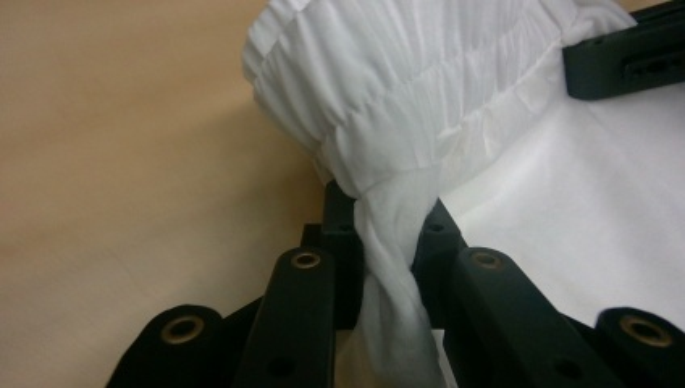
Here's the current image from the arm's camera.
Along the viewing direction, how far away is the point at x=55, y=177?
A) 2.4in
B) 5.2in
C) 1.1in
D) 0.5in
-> B
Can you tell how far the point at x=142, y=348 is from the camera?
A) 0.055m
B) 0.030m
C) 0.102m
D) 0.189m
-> A
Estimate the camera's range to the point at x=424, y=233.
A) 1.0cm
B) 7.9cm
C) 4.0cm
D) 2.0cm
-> B
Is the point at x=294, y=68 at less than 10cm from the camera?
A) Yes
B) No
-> A
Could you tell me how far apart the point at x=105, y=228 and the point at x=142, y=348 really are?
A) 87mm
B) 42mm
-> A
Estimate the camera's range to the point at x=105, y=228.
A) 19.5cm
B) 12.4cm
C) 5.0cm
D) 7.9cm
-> B
